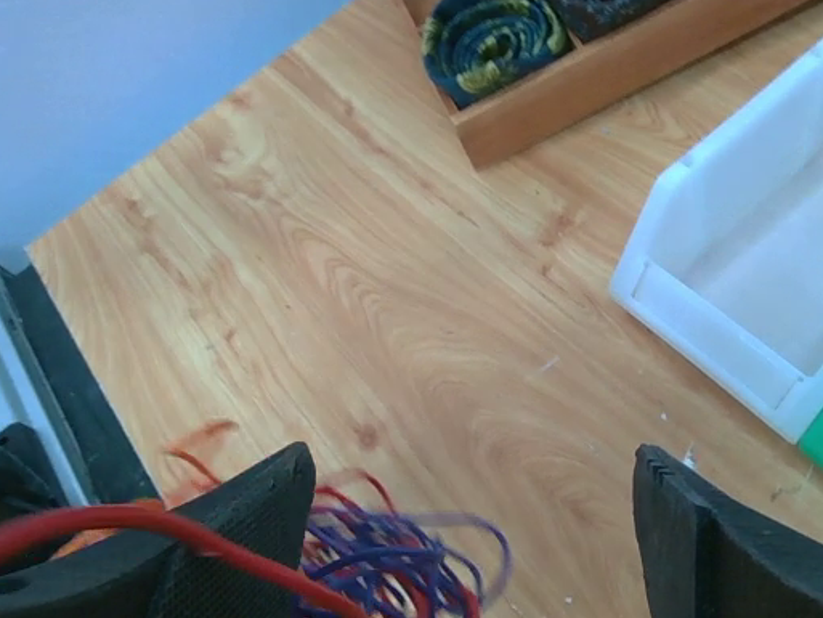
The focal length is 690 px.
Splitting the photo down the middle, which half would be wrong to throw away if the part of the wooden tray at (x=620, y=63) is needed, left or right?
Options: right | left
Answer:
right
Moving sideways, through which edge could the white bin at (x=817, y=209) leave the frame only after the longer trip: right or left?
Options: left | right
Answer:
left
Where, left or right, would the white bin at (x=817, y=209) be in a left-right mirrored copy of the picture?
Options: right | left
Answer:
left
